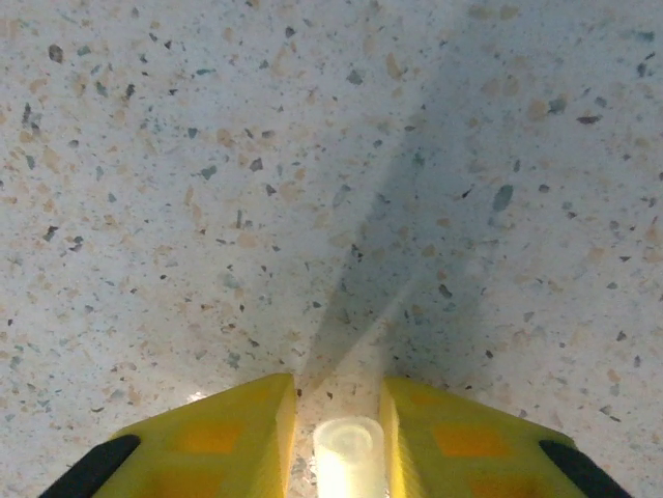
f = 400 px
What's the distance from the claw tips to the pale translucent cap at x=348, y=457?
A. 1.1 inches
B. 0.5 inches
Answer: B.
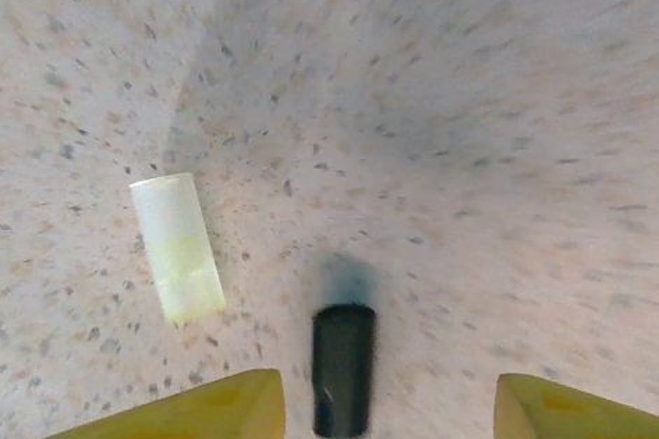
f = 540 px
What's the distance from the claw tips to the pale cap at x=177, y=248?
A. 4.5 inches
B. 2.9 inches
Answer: B.
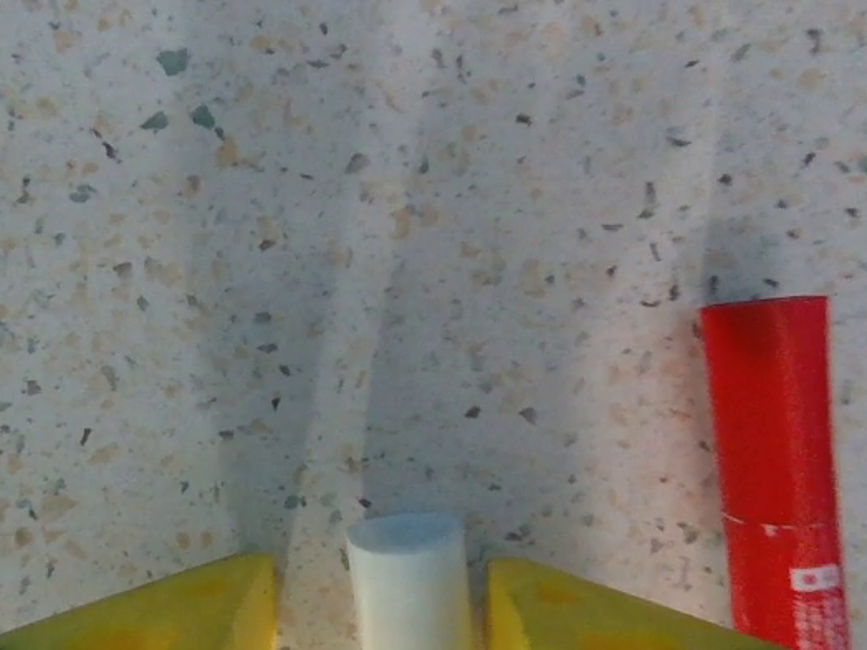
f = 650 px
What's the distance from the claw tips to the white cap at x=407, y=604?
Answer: 0.4 inches.
